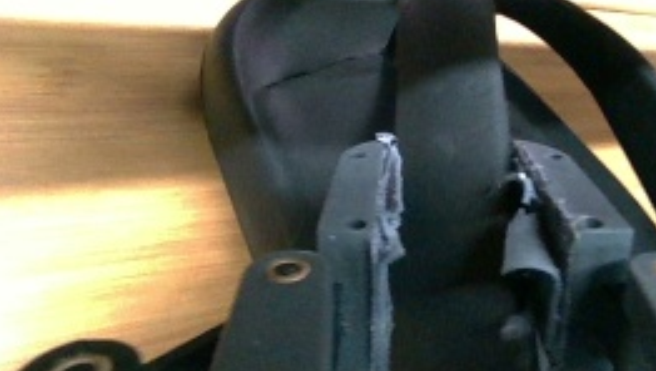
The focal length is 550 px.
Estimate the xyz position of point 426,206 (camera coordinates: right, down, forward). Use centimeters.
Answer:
(1.9, 0.4, 10.0)

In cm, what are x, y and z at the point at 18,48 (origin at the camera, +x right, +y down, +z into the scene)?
(-9.3, -4.2, 17.8)

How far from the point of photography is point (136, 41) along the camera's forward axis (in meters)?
0.193

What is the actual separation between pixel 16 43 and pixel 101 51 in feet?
0.076

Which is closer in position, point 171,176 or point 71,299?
point 71,299

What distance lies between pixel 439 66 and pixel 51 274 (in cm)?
9.8

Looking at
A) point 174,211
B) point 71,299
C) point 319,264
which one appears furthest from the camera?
point 174,211

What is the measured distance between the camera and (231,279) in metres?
0.135

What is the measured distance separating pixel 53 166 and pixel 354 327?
10.7 centimetres

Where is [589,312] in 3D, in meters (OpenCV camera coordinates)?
(0.038, 0.018, 0.075)

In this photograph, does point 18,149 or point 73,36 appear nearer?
point 18,149

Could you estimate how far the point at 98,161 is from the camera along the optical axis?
15.5 centimetres

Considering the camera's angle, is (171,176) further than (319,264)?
Yes

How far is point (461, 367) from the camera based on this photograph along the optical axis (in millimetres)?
85

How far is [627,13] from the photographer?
1.091 feet

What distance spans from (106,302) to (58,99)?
0.070m

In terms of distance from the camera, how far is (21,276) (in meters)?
0.129

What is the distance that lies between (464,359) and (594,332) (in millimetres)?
21

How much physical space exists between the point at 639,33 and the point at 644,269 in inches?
12.26

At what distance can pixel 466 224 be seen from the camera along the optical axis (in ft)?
0.317

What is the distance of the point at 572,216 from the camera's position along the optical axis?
0.251 ft

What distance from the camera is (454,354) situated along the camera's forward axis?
86 millimetres

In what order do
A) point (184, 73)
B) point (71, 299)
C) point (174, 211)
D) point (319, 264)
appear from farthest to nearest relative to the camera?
point (184, 73) > point (174, 211) > point (71, 299) > point (319, 264)
